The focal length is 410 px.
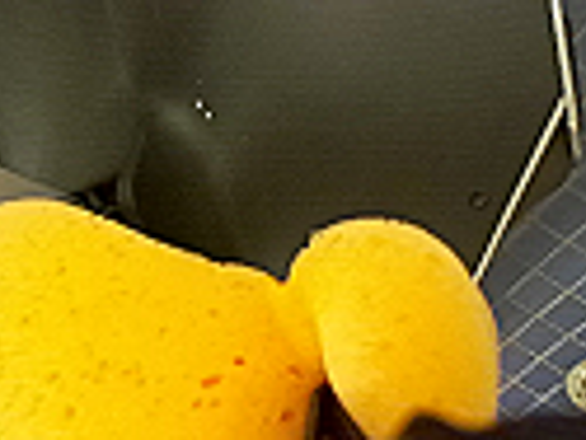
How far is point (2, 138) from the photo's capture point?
0.340 metres

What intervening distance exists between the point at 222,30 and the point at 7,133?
0.229 m

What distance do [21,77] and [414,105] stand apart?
0.995 ft

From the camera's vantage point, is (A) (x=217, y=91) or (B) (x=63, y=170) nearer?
(A) (x=217, y=91)

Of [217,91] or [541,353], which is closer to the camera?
[217,91]

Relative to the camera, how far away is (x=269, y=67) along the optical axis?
0.226 meters

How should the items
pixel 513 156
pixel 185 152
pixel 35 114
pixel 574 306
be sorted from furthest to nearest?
pixel 574 306 → pixel 35 114 → pixel 185 152 → pixel 513 156

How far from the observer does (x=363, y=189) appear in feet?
0.747

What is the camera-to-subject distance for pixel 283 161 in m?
0.237

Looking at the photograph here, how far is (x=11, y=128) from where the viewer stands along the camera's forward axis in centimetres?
33.5

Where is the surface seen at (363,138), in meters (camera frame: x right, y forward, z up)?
(0.038, 0.220, 0.044)

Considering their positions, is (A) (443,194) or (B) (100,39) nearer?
(A) (443,194)

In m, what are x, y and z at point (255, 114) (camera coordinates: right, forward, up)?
(-0.021, 0.235, 0.060)

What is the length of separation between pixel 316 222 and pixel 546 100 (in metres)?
0.129

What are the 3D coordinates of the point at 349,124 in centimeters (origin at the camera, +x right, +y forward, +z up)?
(3.0, 22.1, 5.2)

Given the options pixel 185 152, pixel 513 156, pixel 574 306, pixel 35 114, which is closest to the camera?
pixel 513 156

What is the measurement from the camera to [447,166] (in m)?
0.211

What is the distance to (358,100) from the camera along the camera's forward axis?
0.707 feet

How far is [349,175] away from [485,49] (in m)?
0.088

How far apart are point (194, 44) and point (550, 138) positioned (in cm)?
19.4

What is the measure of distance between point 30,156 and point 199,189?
18.2 cm

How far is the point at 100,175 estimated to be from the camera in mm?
316

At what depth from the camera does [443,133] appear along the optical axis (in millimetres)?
207
